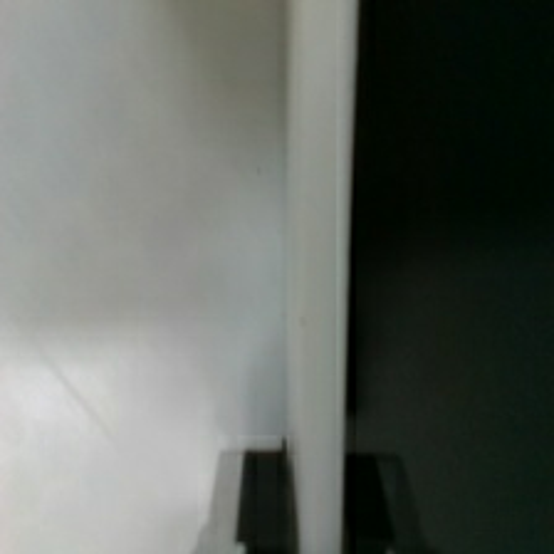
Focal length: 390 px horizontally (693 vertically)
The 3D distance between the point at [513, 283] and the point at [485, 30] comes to 3.5 centimeters.
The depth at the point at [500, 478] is 10.8 centimeters.
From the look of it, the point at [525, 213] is 9.2 centimeters from the camera.
